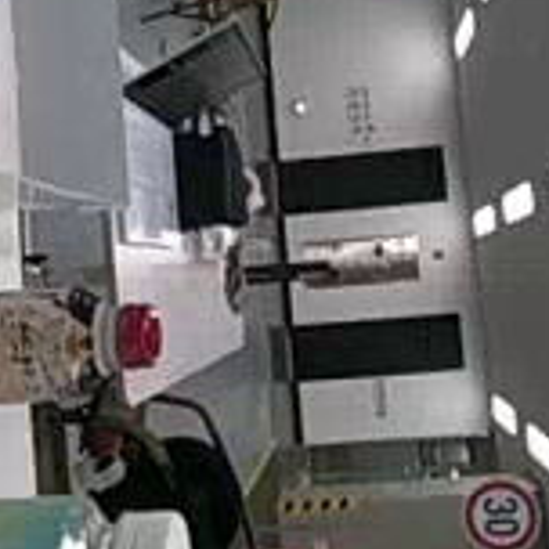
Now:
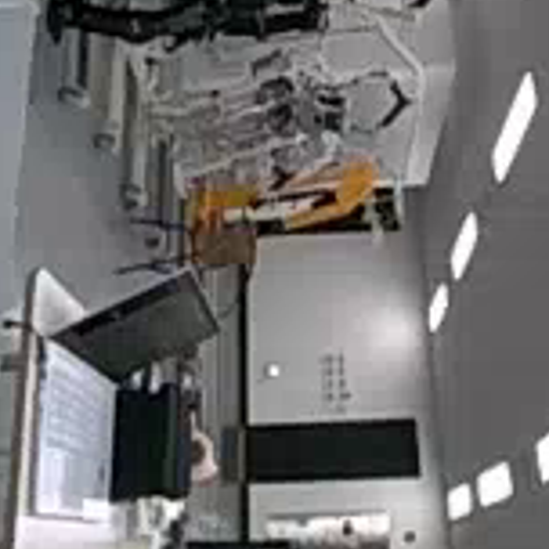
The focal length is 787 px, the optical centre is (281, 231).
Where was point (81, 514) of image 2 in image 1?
[158, 242]
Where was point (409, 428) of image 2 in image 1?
[436, 155]
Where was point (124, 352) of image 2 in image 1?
[183, 101]
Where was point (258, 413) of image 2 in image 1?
[287, 149]
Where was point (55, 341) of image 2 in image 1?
[124, 96]
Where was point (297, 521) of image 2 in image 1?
[331, 247]
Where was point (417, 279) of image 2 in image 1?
[442, 5]
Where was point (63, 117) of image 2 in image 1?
out of view
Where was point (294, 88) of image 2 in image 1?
out of view
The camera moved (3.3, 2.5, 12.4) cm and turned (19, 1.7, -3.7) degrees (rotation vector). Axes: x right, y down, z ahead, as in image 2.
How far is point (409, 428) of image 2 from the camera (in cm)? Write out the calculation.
Match in image 1: (436, 155)
Lens distortion: small
Without the rotation = (436, 155) rotated by (-19, -1.7, 3.7) degrees = (411, 429)
Disparity in x = 411 − 409 = 2 px, too small to triangulate
Depth ≈ 804.4 cm
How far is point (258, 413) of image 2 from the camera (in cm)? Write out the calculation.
Match in image 1: (287, 149)
Lens distortion: small
Without the rotation = (287, 149) rotated by (-19, -1.7, 3.7) degrees = (260, 413)
Disparity in x = 260 − 258 = 2 px, too small to triangulate
Depth ≈ 798.5 cm
